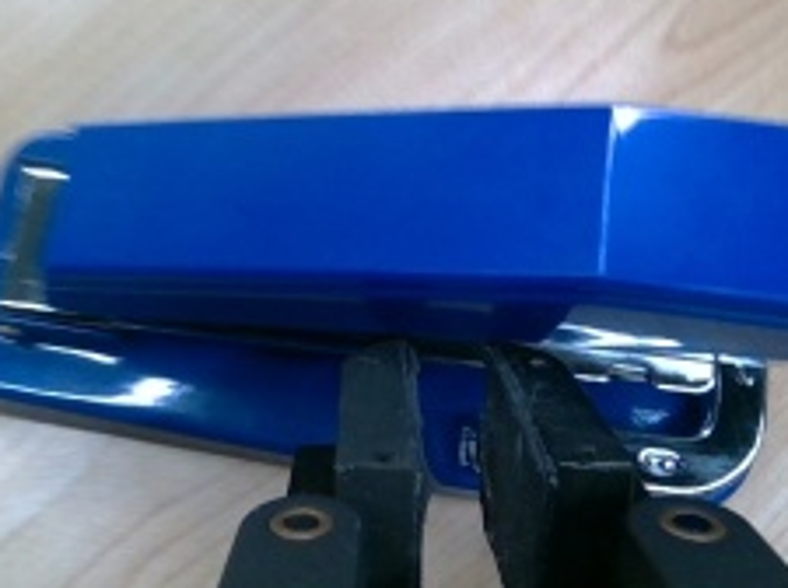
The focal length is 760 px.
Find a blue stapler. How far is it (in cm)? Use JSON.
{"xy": [684, 246], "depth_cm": 9.3}
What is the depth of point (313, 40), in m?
0.15
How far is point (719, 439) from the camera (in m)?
0.12
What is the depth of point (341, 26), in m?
0.15
